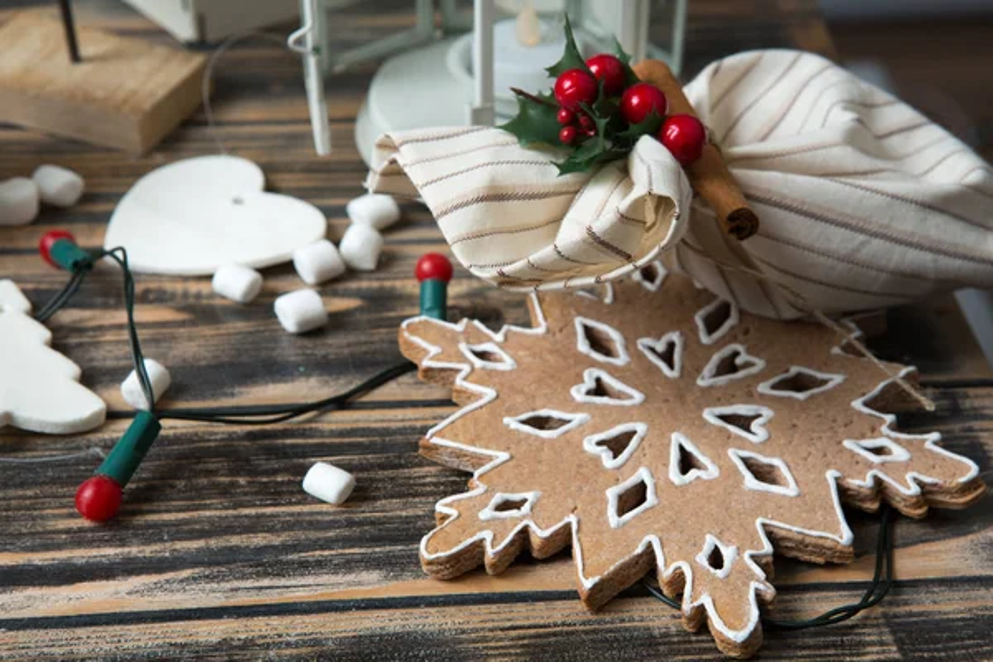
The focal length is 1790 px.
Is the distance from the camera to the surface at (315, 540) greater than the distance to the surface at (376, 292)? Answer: No
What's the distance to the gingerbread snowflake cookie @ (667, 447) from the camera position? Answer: The gingerbread snowflake cookie @ (667, 447) sits about 22.1 in away.
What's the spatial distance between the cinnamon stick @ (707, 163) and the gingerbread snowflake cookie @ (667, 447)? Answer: The distance is about 3.6 in.
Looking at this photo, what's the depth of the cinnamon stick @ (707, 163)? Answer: The camera is 22.4 in from the cinnamon stick @ (707, 163).
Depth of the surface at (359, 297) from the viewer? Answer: About 25.4 in.
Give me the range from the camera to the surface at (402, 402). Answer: 23.5 in.
